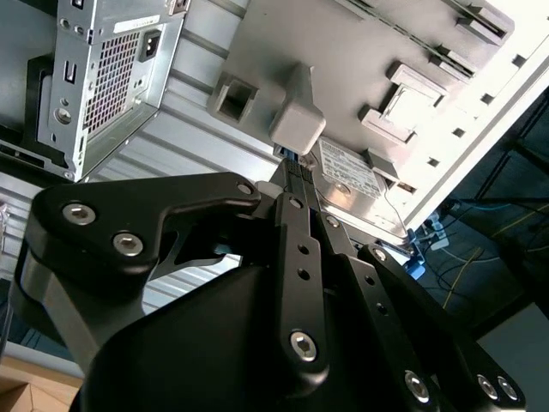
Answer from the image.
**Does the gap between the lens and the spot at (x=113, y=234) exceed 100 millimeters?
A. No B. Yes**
A

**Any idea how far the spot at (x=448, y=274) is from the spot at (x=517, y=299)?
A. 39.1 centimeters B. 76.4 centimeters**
A

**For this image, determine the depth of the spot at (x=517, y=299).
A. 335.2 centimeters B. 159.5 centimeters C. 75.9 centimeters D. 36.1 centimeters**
B

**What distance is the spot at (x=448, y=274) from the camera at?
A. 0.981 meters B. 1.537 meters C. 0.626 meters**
B

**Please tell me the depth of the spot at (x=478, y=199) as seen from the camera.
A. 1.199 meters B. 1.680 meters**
A

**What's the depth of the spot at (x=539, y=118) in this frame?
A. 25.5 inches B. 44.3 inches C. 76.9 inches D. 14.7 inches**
B

